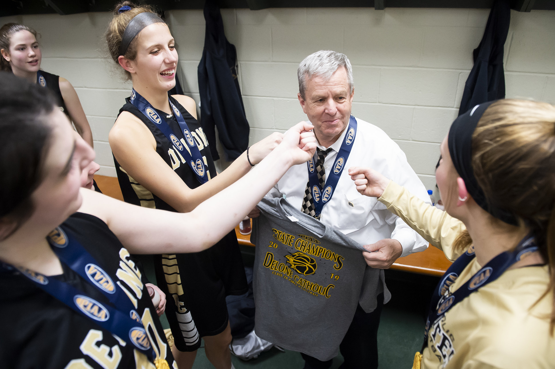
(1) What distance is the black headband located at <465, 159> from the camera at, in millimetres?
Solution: Judging by eye, the black headband located at <465, 159> is 711 mm from the camera.
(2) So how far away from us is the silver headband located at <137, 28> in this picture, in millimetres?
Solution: The silver headband located at <137, 28> is at a depth of 1179 mm.
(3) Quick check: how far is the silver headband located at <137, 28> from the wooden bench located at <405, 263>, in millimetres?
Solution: Straight-line distance, the silver headband located at <137, 28> to the wooden bench located at <405, 263>: 1315 mm.
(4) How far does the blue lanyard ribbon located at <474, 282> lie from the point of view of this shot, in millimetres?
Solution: The distance between the lens and the blue lanyard ribbon located at <474, 282> is 731 mm.
